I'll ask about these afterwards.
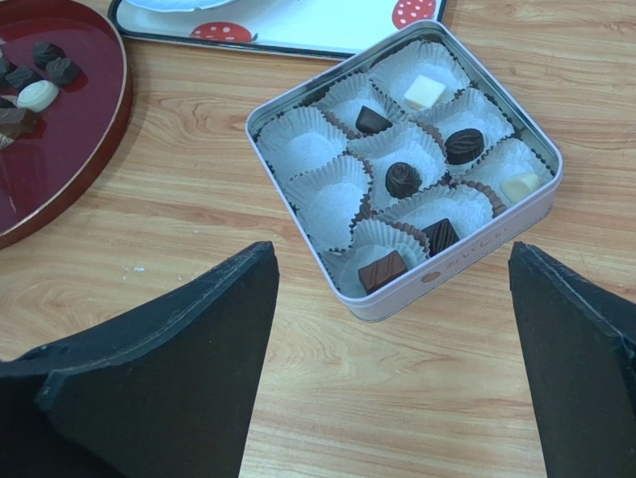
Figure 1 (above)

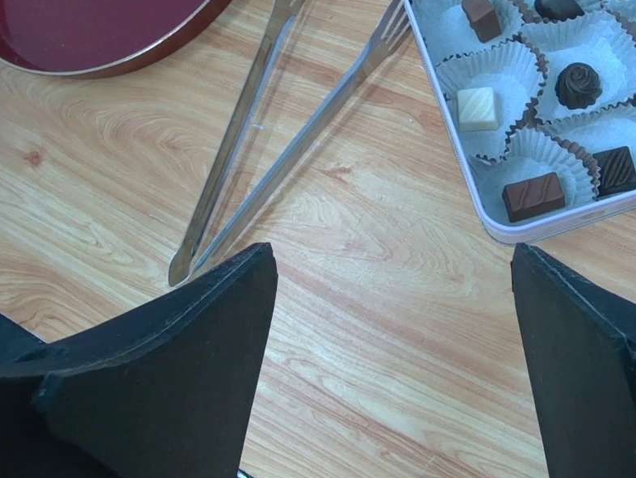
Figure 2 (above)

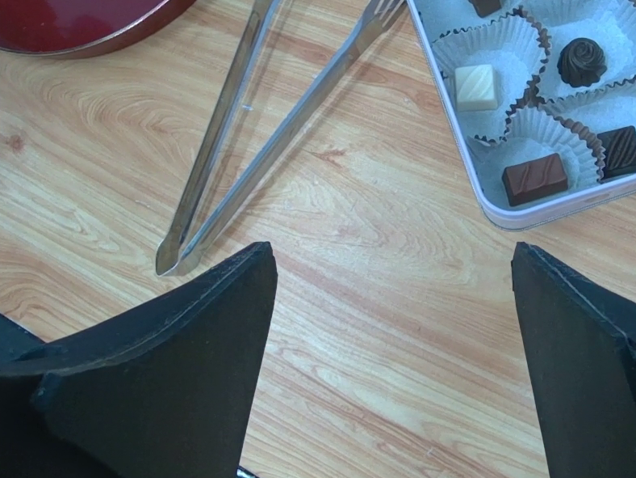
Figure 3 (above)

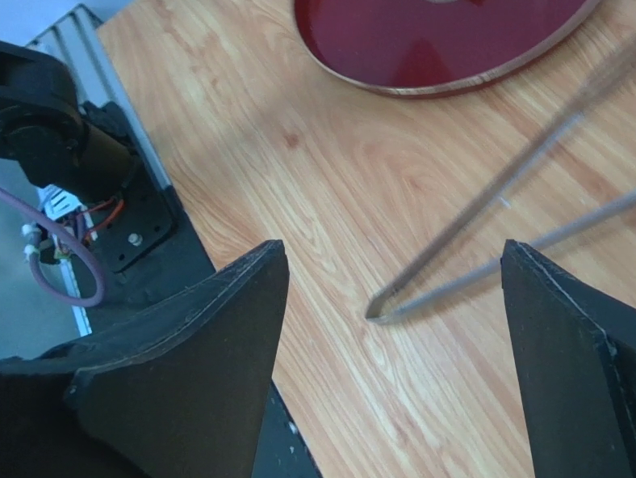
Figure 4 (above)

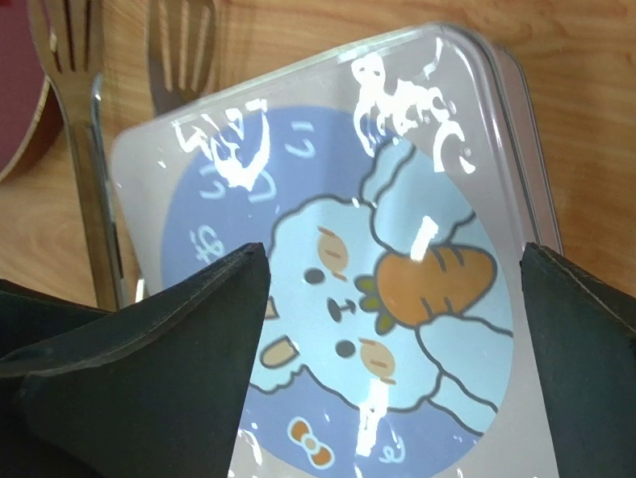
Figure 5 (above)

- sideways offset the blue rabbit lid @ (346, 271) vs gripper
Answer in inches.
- left by 0.7 in
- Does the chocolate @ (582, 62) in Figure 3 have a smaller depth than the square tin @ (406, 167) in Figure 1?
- yes
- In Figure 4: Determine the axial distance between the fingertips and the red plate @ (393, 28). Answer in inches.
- 13.5 in
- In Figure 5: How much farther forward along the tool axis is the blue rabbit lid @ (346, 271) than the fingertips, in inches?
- 1.0 in
